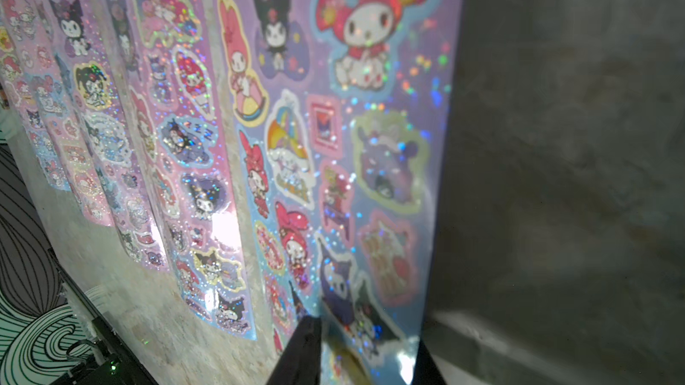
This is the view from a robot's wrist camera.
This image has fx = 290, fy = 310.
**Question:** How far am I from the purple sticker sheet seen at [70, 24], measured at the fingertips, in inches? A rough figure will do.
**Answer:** Close to 7 inches.

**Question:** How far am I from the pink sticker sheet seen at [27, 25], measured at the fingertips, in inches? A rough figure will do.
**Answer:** Close to 10 inches.

